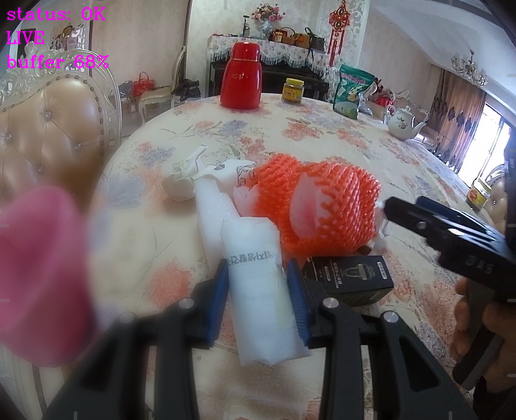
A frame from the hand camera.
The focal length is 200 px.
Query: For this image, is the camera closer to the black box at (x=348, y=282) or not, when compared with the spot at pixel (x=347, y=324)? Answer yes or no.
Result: no
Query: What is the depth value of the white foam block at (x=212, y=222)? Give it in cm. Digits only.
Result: 16.9
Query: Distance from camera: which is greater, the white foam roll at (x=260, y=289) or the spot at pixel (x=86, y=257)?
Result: spot at pixel (x=86, y=257)
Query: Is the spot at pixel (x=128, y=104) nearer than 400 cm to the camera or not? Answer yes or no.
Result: yes
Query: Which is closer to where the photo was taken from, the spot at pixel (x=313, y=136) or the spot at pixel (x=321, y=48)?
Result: spot at pixel (x=313, y=136)
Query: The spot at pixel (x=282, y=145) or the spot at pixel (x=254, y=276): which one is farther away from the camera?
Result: spot at pixel (x=282, y=145)
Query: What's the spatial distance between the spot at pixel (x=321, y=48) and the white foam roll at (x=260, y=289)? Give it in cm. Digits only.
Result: 305.7
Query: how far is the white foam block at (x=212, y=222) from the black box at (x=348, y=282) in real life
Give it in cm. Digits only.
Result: 12.6
